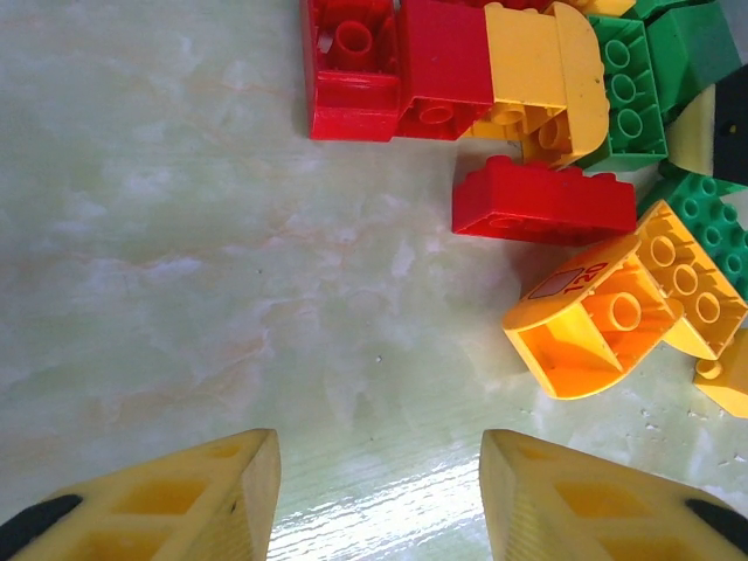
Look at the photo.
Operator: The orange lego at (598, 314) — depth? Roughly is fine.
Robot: Roughly 16 centimetres from the viewpoint.
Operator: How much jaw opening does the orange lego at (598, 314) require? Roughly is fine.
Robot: Maybe 5 centimetres.
